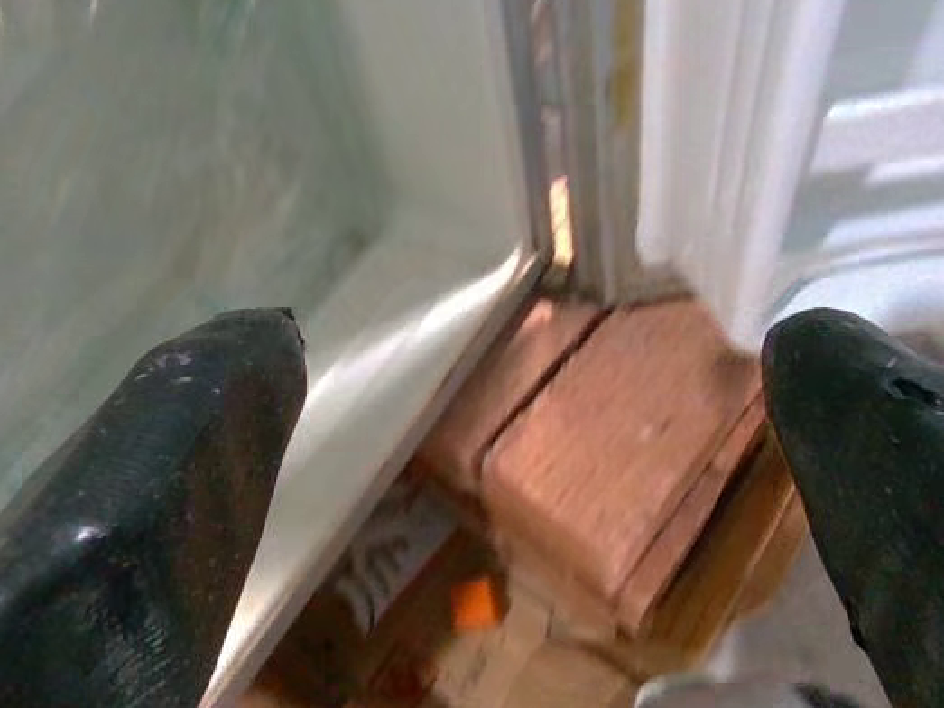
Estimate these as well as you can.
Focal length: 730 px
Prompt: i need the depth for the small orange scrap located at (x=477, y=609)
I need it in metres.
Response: 0.541 m

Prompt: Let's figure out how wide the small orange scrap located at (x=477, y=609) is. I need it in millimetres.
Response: 38 mm

